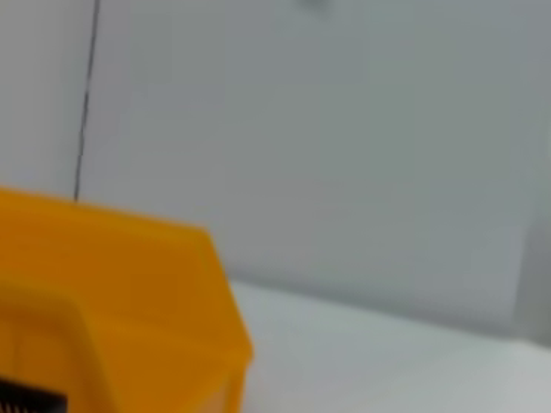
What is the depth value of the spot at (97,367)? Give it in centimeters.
Around 33.4 cm.
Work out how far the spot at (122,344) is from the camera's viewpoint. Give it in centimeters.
Around 46.5 cm.
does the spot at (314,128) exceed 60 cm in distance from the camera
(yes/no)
Yes.
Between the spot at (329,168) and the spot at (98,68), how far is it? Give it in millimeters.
Around 224 mm.
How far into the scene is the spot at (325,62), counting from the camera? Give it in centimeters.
Around 75.2 cm.
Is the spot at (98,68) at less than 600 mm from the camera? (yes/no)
No.
